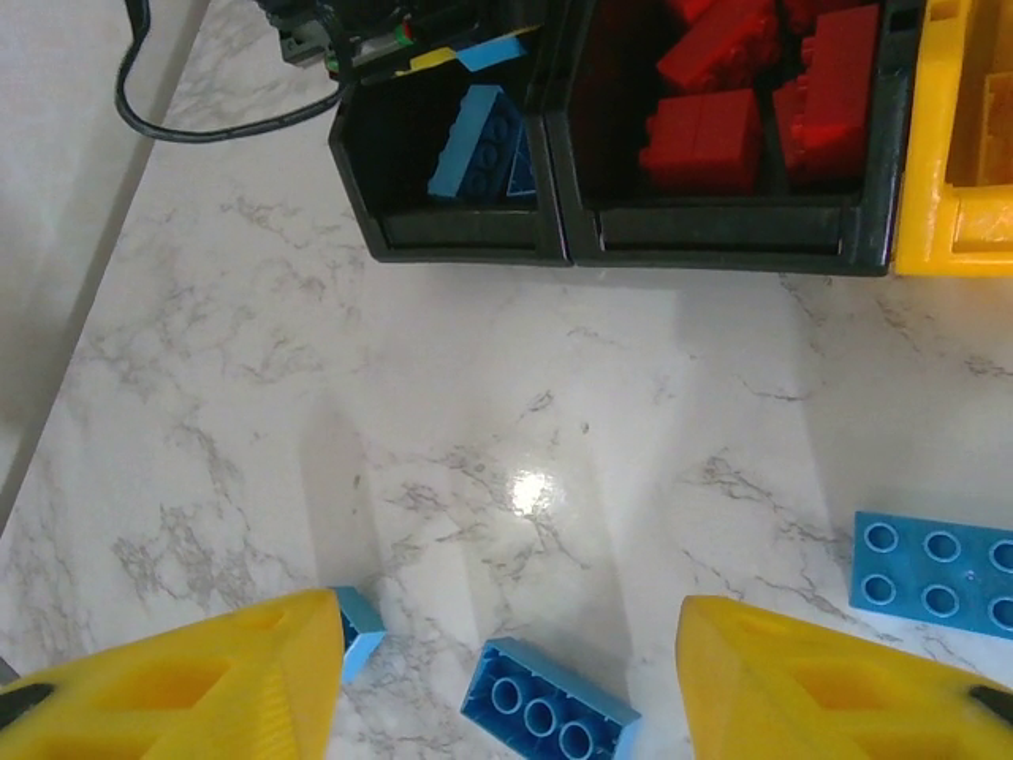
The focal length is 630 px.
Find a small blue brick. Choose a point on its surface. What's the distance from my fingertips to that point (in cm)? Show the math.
Where the fingertips would meet: at (510, 625), depth ≈ 9.3 cm
Small blue brick: at (929, 570), depth ≈ 19.1 cm
Ahead = object depth − fingertip depth = 19.1 − 9.3 = 9.8 cm
Right of the fingertips ≈ 13.1 cm
Down from the fingertips ≈ 2.1 cm
Total distance = √(ahead² + right² + down²) = √(9.8² + 13.1² + 2.1²) = 16.5 cm
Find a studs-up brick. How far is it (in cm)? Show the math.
Location: (730, 46)
Edge pixels: (670, 50), (778, 38)
Size in pixels = √((778 − 670)² + (50 − 38)²) = 109 px
Actual size ≈ 4.5 cm
Distance = focal length × actual size / size in pixels = 630 × 4.5 / 109 = 26.0 cm
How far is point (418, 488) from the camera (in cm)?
31.8
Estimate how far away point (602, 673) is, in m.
0.250
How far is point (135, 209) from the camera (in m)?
0.550
